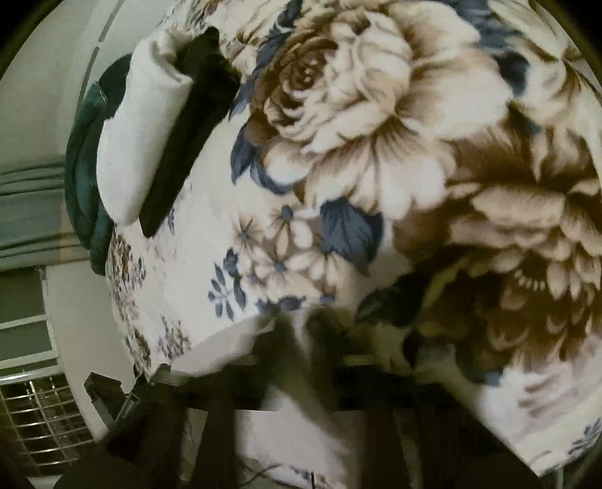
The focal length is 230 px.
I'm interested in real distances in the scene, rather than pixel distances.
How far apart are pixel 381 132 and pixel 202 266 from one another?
23.8cm

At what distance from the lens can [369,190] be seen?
0.13m

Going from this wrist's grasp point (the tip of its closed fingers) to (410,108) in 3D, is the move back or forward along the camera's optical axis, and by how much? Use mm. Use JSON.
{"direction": "back", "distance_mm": 23}

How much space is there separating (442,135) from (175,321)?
438 mm

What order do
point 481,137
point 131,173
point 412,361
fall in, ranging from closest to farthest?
1. point 481,137
2. point 412,361
3. point 131,173

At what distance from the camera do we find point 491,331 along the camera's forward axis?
3.69 inches

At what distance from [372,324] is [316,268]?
0.06m

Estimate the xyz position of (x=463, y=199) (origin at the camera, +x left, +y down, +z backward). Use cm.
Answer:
(-8.6, -2.9, -9.9)

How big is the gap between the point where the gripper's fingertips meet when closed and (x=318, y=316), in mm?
39

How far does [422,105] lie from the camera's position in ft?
0.33

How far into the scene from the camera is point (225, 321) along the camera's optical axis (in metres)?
0.25

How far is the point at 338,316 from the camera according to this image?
0.523 feet

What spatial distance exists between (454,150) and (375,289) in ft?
0.32

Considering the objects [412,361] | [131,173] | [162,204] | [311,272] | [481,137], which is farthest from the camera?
[162,204]

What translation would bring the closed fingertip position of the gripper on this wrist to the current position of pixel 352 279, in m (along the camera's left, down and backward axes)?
(-0.032, -0.020, -0.020)

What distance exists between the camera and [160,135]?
0.697 ft

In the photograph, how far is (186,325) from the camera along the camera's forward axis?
331 millimetres

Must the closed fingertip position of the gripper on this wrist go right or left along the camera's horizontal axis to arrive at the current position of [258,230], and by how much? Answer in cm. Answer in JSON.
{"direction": "left", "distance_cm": 3.8}

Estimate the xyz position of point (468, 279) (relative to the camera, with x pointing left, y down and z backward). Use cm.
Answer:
(-9.1, 1.4, -10.2)

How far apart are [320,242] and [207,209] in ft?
0.50

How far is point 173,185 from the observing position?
11.19 inches

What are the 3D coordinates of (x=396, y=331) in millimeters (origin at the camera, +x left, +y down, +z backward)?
(-60, 49, -133)

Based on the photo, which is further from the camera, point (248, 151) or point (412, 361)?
point (248, 151)

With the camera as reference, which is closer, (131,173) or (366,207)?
(366,207)

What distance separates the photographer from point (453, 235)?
0.11m

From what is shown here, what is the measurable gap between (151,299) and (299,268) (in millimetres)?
426

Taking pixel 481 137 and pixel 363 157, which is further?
pixel 363 157
